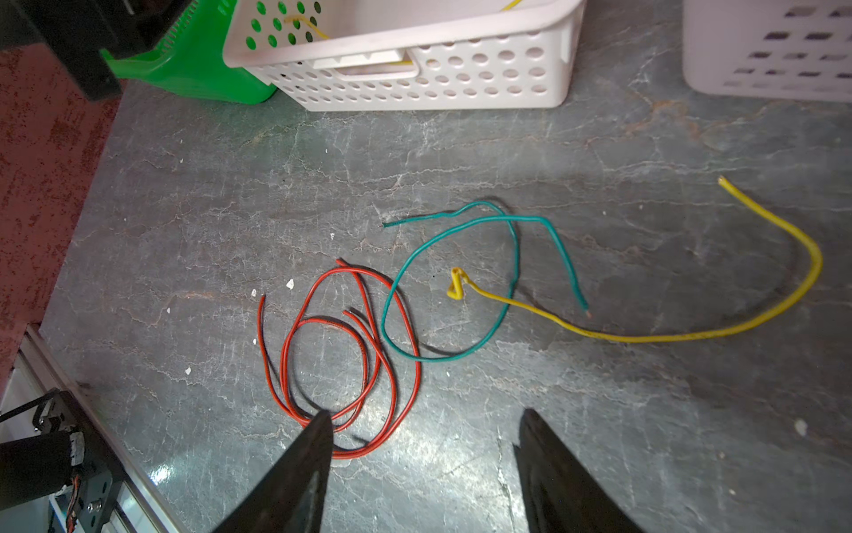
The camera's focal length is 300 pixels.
Please give the horizontal and the vertical move that line up the jaws with the white basket located at x=439, y=54.
Answer: 1 cm right and 11 cm up.
Estimate the distance from the camera to the yellow length located at x=457, y=293.
Answer: 21 cm.
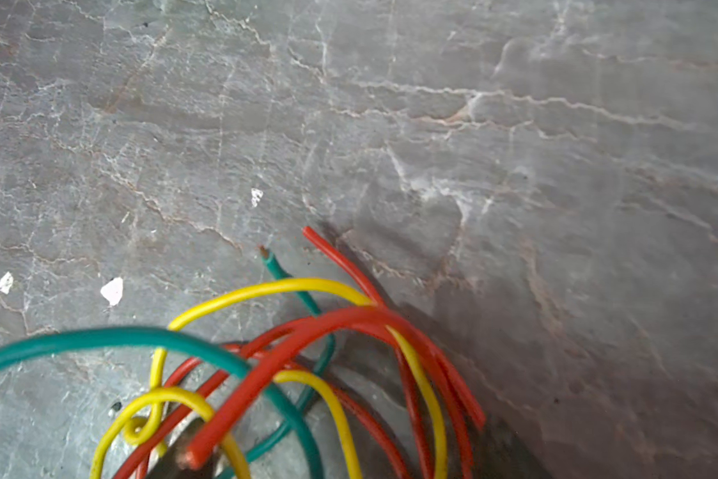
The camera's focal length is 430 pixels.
Estimate the distance from the camera to the yellow length located at x=171, y=393.
Answer: 11 cm.
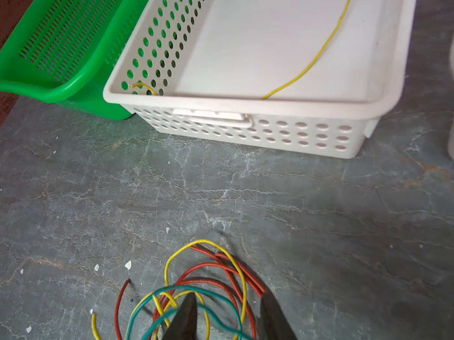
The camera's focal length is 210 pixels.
Estimate the distance from the camera to the slotted basket located at x=212, y=53.
Answer: 30 cm.
